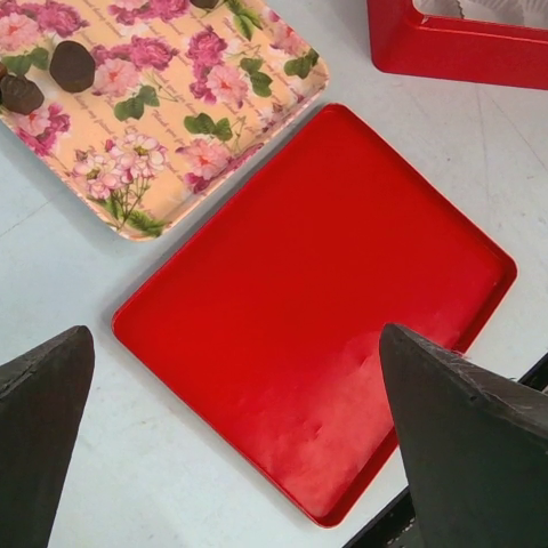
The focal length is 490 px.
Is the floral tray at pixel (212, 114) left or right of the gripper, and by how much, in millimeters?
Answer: Something like 19 mm left.
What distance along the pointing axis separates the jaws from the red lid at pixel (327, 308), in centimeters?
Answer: The red lid at pixel (327, 308): 12.6 cm.
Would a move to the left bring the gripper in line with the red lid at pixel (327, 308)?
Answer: no
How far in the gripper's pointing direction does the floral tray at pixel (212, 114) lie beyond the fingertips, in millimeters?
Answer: Looks like 250 mm.
